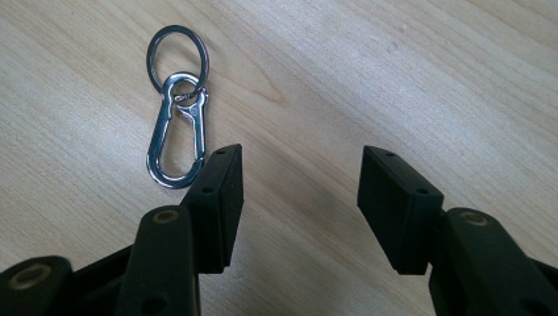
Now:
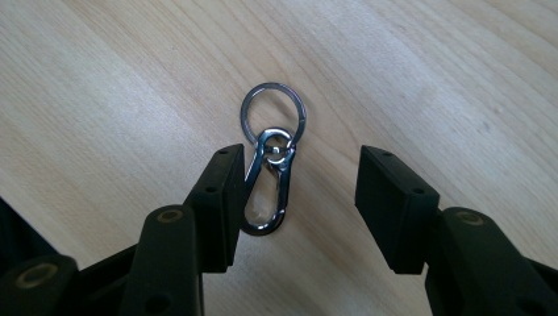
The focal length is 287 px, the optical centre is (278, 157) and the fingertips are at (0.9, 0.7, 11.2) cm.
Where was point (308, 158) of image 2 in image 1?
[222, 102]
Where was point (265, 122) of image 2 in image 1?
[169, 69]
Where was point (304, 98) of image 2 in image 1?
[210, 43]
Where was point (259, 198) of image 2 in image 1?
[174, 148]
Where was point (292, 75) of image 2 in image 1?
[196, 23]
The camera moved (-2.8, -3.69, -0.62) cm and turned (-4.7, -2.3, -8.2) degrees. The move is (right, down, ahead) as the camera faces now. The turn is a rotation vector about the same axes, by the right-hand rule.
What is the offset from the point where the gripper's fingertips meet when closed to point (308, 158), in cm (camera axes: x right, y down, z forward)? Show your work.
Same point in image 1: (222, 102)
Lens distortion: small
Corrected for the turn = (222, 102) rotated by (4.7, 2.3, 8.2) degrees = (243, 71)
Shift in y = 71 − 158 = -87 px
Pixels from centre = 71 − 157 = -86 px
Depth = (focal length × move down − pixels from centre × move ahead) / shift = (287 × (-3.69) − (-86) × (-0.62)) / (-87) = (-1059.03 − 53.32) / (-87) = -1112.35 / (-87) = 12.8 cm
Right of the camera = (x − centre x) × depth / focal length = (308 − 278) × 12.8 / 287 = 1.3 cm
Down from the camera = (y − centre y) × depth / focal length = (158 − 157) × 12.8 / 287 = 0.0 cm
Offset = (right, down, depth) − fingertips = (1.3, 0.0, 12.8) − (0.9, 0.7, 11.2) = (0.4, -0.7, 1.6) cm
Between the fingers? no
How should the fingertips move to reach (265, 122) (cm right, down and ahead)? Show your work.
Same point in image 1: (169, 69)
Lens distortion: small
Corrected for the turn = (169, 69) rotated by (4.7, 2.3, 8.2) degrees = (194, 30)
Shift in y = 30 − 122 = -92 px
Pixels from centre = 30 − 157 = -127 px
Depth = (focal length × move down − pixels from centre × move ahead) / shift = (287 × (-3.69) − (-127) × (-0.62)) / (-92) = (-1059.03 − 78.74) / (-92) = -1137.77 / (-92) = 12.4 cm
Right of the camera = (x − centre x) × depth / focal length = (265 − 278) × 12.4 / 287 = -0.6 cm
Down from the camera = (y − centre y) × depth / focal length = (122 − 157) × 12.4 / 287 = -1.5 cm
Offset = (right, down, depth) − fingertips = (-0.6, -1.5, 12.4) − (0.9, 0.7, 11.2) = (-1.5, -2.2, 1.2) cm
Between the fingers? no
